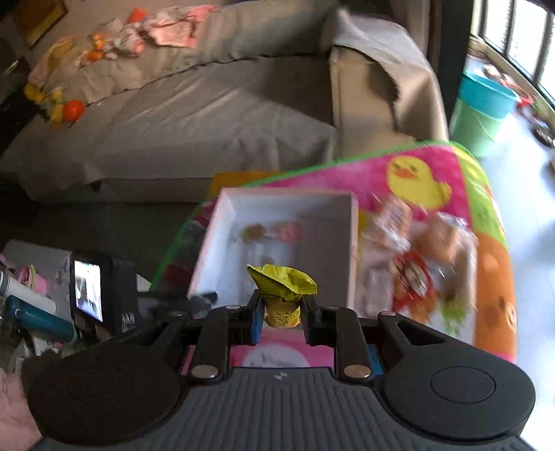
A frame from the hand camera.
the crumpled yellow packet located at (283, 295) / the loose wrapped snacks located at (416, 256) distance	24.6 centimetres
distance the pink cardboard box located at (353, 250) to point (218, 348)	23.6 centimetres
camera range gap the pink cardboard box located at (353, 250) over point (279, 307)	14.8 centimetres
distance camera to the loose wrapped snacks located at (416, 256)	26.1 centimetres
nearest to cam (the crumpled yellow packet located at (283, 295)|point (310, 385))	point (310, 385)
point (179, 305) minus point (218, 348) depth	13.2 centimetres
